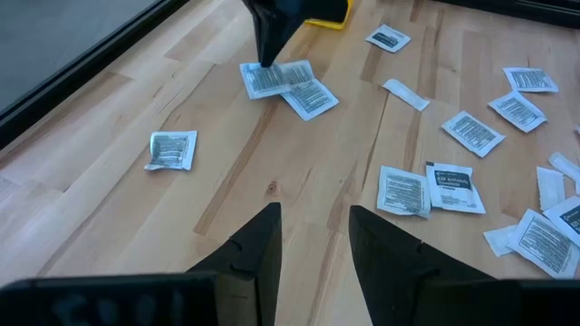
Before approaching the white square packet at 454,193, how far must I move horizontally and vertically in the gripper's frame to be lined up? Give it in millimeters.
right 149 millimeters, down 69 millimeters
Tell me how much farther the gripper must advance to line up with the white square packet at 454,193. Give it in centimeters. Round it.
17 centimeters
